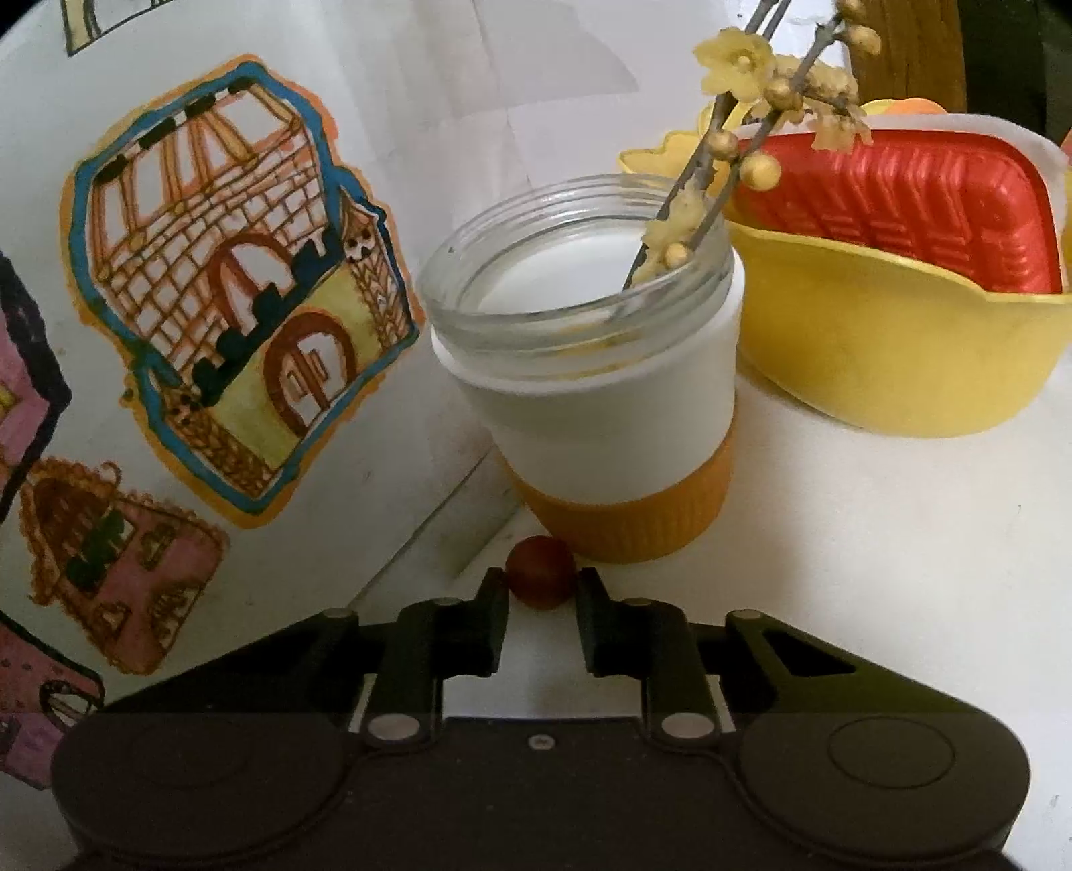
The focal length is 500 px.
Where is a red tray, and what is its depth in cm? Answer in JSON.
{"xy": [905, 202], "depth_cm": 11.5}
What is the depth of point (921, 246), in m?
0.123
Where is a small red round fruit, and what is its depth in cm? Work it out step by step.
Position in the image: (540, 580)
Endpoints: (536, 535), (546, 611)
Apparent size = sqrt((546 - 536)^2 + (611 - 535)^2) = 77 px
Actual size: about 2.6 cm
Depth = focal length * actual size / apparent size = 500 * 2.6 / 77 = 16.9 cm
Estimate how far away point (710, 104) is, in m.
0.204
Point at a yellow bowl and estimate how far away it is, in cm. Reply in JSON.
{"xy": [892, 349], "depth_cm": 11.7}
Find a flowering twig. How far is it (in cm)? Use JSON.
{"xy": [737, 63], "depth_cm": 7.8}
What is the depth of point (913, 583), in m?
0.132
